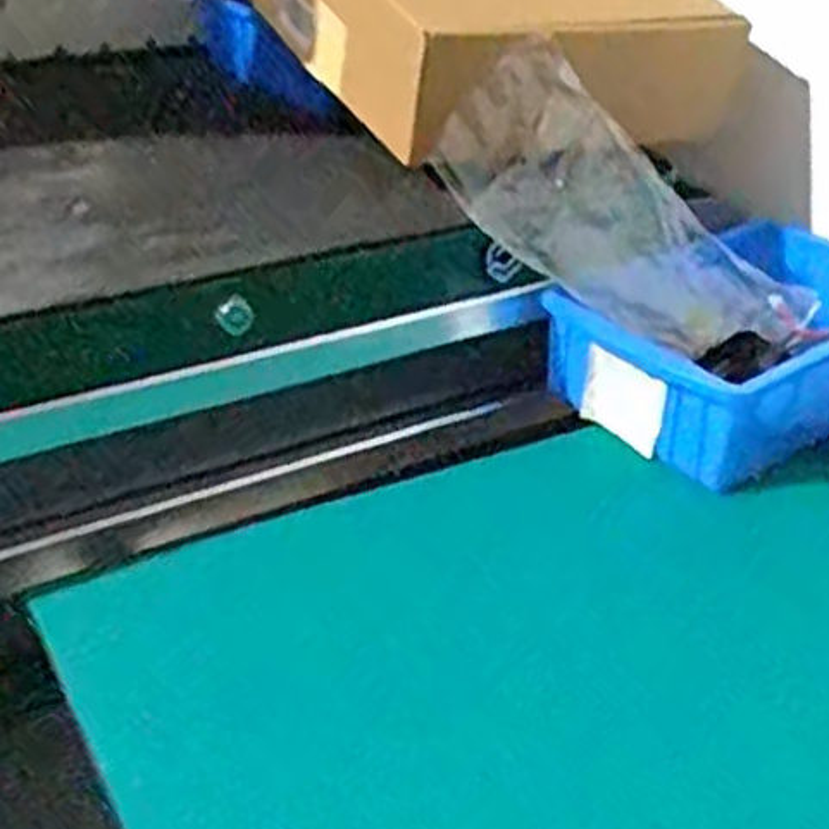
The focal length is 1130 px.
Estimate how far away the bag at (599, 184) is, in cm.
74.4
